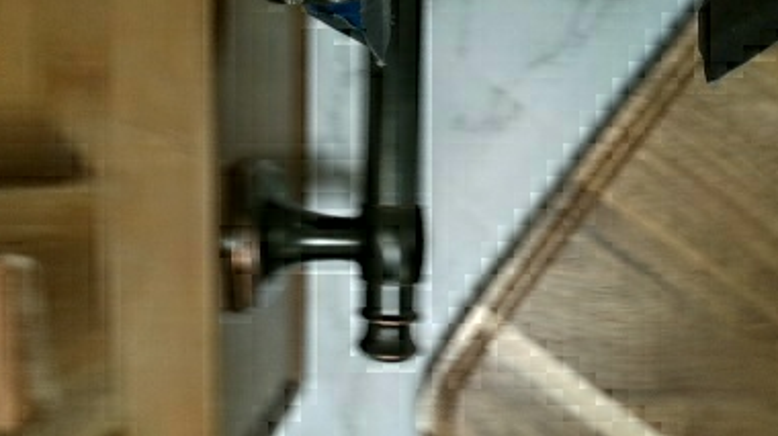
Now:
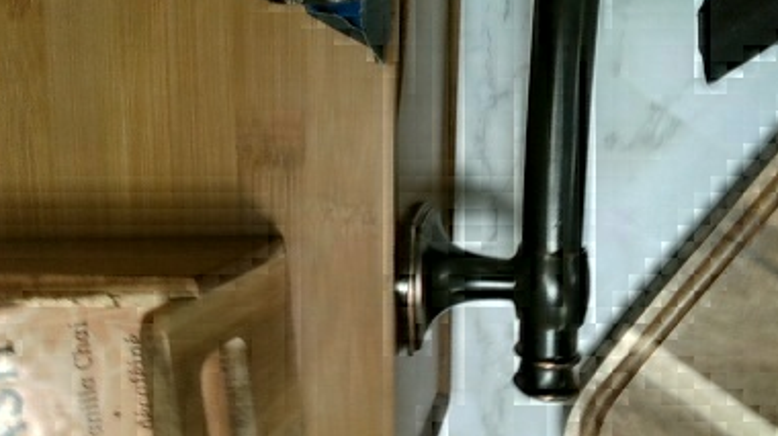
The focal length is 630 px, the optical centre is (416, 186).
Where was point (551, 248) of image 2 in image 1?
[388, 200]
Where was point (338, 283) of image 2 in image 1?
[152, 217]
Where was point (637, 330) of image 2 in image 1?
[486, 310]
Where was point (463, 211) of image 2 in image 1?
[316, 195]
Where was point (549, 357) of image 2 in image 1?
[388, 314]
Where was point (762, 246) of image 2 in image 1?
[596, 223]
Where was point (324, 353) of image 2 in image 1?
[133, 297]
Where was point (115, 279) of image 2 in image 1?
out of view
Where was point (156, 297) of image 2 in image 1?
out of view
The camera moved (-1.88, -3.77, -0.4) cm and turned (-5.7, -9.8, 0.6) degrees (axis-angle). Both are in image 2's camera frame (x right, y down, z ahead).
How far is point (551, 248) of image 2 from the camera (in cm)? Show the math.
Match in image 1: (388, 200)
Lens distortion: small
Corrected for the turn = (388, 200) rotated by (5.7, 9.8, -0.6) degrees = (496, 137)
Disparity in y = 137 − 248 = -111 px
Pixels from centre = 137 − 186 = -49 px
Depth = (focal length × move down − pixels from centre × move ahead) ÷ disparity = (630 × (-3.77) − (-49) × (-0.4)) ÷ (-111) = (-2375.1 − 19.6) ÷ (-111) = -2394.7 ÷ (-111) = 21.6 cm
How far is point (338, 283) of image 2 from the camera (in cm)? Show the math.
Match in image 1: (152, 217)
Lens distortion: small
Corrected for the turn = (152, 217) rotated by (5.7, 9.8, -0.6) degrees = (271, 156)
Disparity in y = 156 − 283 = -127 px
Pixels from centre = 156 − 186 = -30 px
Depth = (focal length × move down − pixels from centre × move ahead) ÷ disparity = (630 × (-3.77) − (-30) × (-0.4)) ÷ (-127) = (-2375.1 − 12) ÷ (-127) = -2387.1 ÷ (-127) = 18.8 cm
